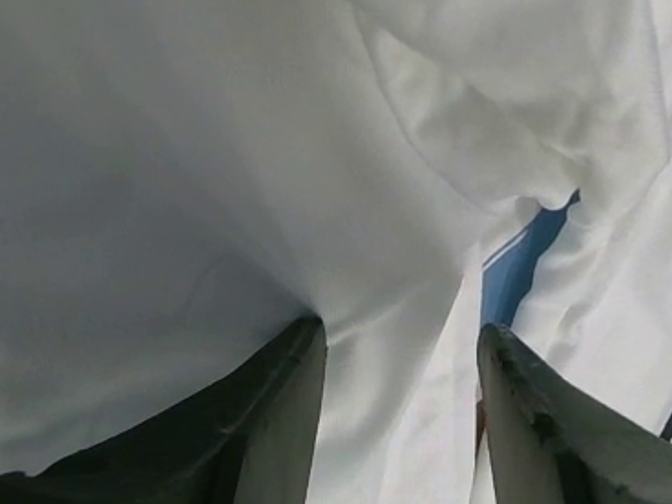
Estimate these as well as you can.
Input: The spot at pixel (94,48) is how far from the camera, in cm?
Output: 9.6 centimetres
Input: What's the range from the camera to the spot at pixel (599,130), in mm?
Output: 140 millimetres
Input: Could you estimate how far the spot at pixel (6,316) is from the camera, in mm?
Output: 109 millimetres
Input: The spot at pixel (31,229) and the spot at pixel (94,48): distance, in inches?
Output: 1.1 inches
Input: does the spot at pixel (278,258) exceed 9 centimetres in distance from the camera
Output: yes
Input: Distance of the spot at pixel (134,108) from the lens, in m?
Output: 0.103 metres
